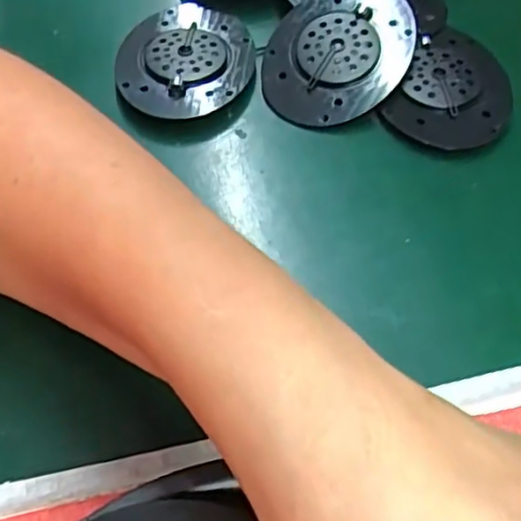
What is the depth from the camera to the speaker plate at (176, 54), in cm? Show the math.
Edge pixels: (114, 62), (256, 62)
Actual size parallel to the image plane: about 7.2 cm
Size in the image = 256 - 114 = 142 px
Focal length: about 670 px
Distance = focal length * actual size / size in the image = 670 * 7.2 / 142 = 34.0 cm
